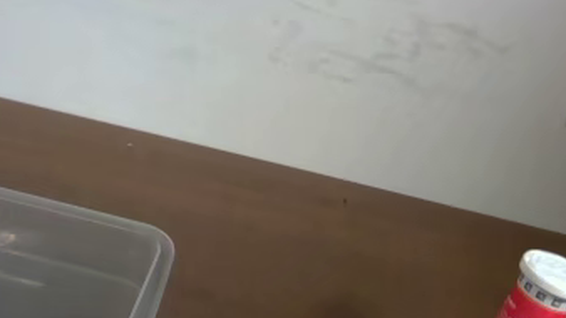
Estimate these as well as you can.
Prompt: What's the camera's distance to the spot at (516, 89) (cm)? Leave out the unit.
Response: 59.6

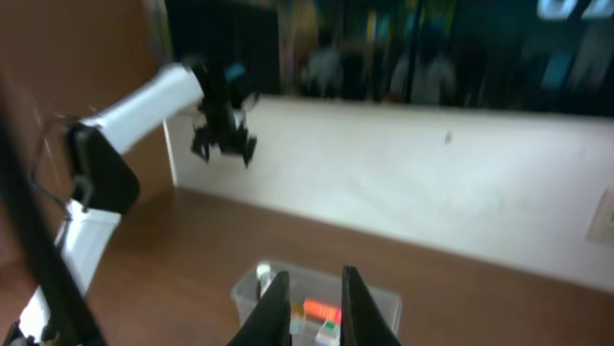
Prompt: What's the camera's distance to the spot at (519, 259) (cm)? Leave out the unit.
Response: 82.5

